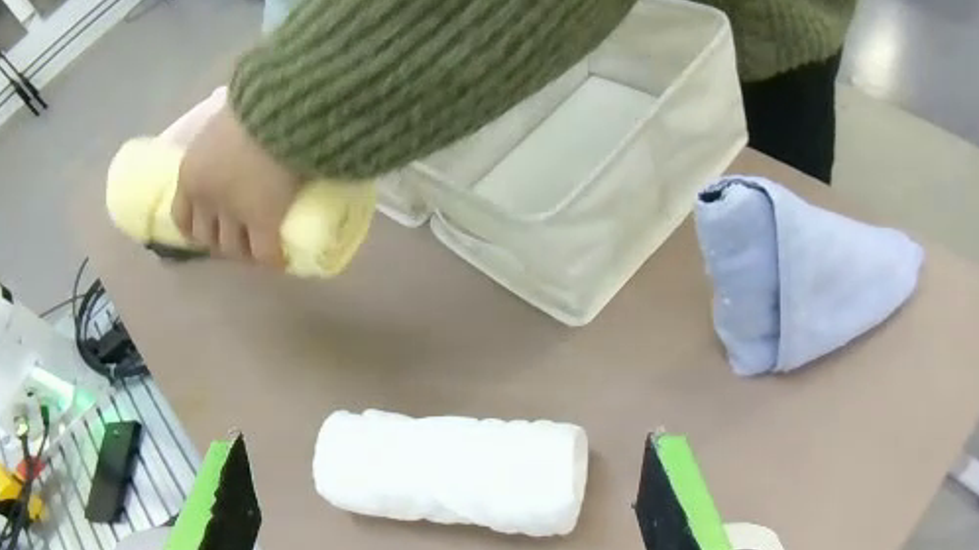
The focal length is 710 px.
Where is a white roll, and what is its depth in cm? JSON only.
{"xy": [512, 478], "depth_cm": 47.2}
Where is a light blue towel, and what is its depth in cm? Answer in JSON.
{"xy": [808, 277], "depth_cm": 44.6}
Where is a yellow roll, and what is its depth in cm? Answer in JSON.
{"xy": [319, 205], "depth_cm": 39.4}
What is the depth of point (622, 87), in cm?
76.2
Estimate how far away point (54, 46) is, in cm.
384.8
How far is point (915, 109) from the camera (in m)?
1.62
